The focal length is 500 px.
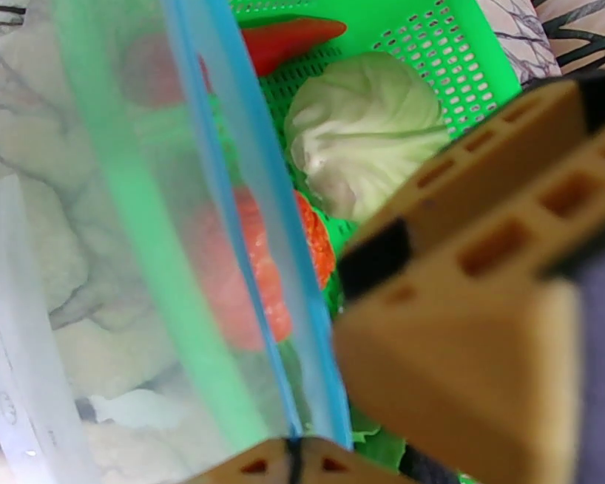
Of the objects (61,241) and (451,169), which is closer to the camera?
(451,169)

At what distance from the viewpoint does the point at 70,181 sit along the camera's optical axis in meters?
0.233

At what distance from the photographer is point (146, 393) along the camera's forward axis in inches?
9.32

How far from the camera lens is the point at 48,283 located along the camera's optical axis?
219mm

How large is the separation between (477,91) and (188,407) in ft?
0.865

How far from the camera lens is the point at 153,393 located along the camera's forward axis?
23.8 centimetres

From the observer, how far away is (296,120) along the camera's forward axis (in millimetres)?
252

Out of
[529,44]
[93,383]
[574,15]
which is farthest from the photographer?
[574,15]

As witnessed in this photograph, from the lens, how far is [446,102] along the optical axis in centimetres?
32.2

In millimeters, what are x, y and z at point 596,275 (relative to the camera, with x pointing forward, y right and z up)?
(37, 26, -3)

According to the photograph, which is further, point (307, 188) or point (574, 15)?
point (574, 15)

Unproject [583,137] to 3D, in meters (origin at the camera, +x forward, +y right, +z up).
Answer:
(0.084, 0.056, 0.020)

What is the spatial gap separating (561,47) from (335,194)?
57.2 centimetres

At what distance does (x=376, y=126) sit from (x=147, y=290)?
0.465ft

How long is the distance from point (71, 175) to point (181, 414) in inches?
5.41

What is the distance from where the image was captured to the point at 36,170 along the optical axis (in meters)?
0.224

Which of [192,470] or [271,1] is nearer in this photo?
[192,470]

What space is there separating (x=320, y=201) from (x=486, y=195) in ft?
0.591

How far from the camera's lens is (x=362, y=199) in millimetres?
248

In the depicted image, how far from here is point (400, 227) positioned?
9.0 cm

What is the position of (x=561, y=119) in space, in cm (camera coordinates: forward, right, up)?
(8.4, 5.0, 2.3)

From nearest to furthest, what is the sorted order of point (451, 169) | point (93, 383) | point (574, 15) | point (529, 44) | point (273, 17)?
point (451, 169) < point (93, 383) < point (273, 17) < point (529, 44) < point (574, 15)

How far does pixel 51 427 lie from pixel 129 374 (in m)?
0.051
